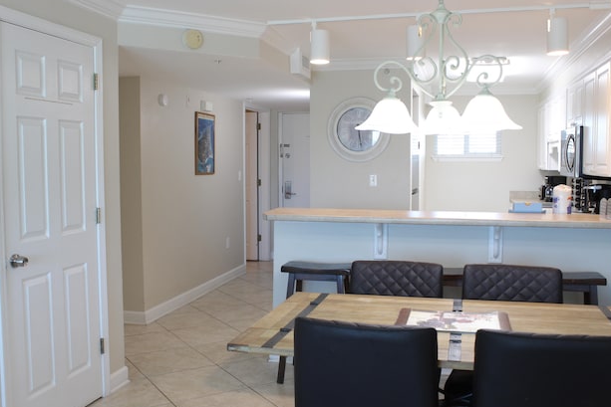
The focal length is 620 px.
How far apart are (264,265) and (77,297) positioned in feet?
15.7

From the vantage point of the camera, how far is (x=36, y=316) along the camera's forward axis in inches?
122

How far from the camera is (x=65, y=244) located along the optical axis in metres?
3.31

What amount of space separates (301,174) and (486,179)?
8.19ft

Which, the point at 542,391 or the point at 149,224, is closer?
the point at 542,391

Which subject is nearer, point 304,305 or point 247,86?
point 304,305

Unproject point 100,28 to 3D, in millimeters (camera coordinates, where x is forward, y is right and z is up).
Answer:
(3598, -1198, 1023)

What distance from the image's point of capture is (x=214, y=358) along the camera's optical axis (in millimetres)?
4385

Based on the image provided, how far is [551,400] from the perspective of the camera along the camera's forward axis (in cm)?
192

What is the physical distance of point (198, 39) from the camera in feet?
13.6

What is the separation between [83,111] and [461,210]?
6.12 meters

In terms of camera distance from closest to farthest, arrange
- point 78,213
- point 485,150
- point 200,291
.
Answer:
point 78,213, point 200,291, point 485,150

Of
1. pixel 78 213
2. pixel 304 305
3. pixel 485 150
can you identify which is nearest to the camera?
pixel 304 305

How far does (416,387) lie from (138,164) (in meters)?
3.70

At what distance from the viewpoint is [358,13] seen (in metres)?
4.07

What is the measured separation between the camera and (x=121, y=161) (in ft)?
16.8

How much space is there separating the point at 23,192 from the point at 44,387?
1019 mm

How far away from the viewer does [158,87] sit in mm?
5370

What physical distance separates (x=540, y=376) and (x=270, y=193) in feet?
21.7

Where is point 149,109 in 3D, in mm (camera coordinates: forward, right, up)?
(5201, -1319, 790)

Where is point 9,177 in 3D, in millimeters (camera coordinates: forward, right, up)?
(2906, -1397, 122)

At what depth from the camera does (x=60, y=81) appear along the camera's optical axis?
3232mm

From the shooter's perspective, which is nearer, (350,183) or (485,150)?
(350,183)
